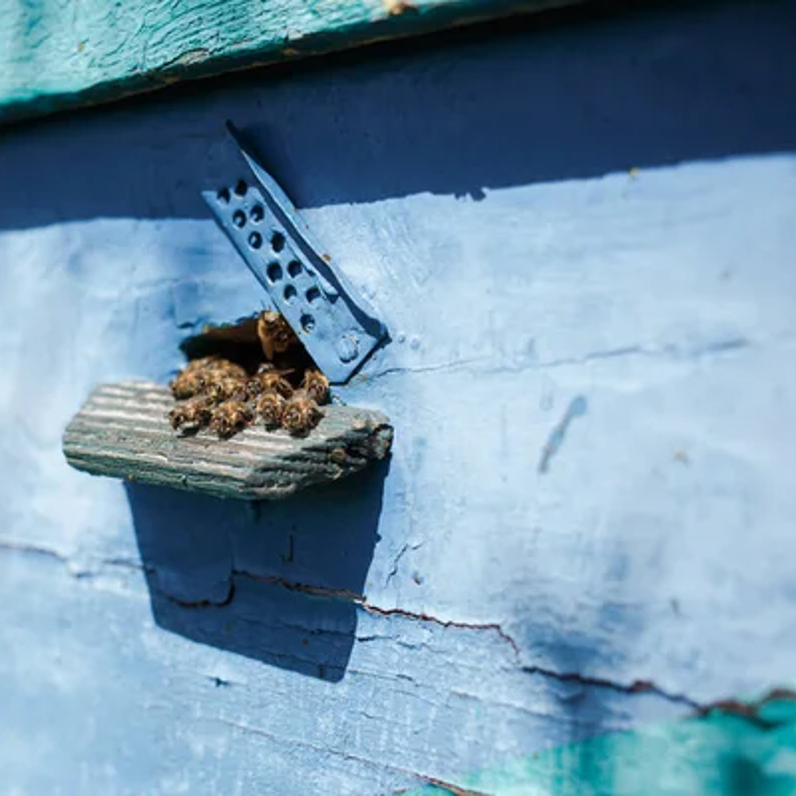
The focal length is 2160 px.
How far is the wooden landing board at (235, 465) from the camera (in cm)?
58.6
